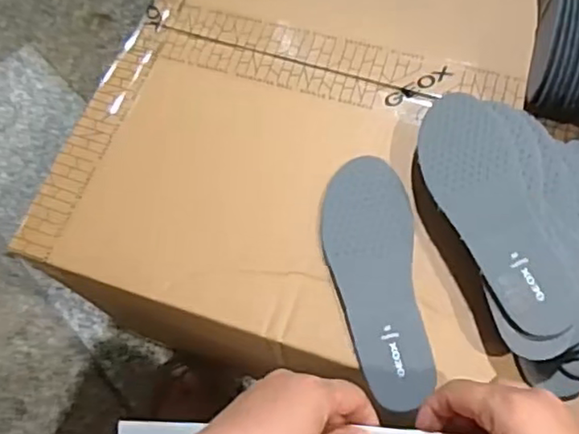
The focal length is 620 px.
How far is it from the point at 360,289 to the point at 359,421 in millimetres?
104

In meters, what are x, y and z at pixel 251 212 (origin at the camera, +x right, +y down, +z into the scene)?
(-0.031, -0.004, 0.516)

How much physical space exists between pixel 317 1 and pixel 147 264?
0.955 feet

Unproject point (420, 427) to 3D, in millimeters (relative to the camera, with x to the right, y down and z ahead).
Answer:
(79, 126, 383)

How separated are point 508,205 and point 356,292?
0.420 feet

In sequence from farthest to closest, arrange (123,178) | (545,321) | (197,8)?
(197,8) → (123,178) → (545,321)

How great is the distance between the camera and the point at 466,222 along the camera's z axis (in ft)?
1.469

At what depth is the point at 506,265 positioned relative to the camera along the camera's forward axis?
0.430m

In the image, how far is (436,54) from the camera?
1.806ft

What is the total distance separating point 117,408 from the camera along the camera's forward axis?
0.801 metres

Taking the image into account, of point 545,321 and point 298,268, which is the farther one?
point 298,268

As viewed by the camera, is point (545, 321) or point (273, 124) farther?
point (273, 124)

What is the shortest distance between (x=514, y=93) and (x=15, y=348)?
0.680 meters

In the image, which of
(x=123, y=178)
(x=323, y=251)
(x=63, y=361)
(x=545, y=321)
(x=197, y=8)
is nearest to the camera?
(x=545, y=321)

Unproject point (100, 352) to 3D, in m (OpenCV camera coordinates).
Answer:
(-0.237, 0.169, 0.810)

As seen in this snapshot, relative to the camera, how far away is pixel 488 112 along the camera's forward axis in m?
0.475

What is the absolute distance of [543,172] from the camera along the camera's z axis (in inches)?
18.09

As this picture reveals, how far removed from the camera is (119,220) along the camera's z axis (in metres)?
0.518

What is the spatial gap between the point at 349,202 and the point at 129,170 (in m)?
0.189

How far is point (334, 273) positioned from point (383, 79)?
0.607ft

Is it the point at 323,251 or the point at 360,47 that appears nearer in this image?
the point at 323,251

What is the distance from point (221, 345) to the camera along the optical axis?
0.664 m

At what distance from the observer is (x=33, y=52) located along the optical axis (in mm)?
1036
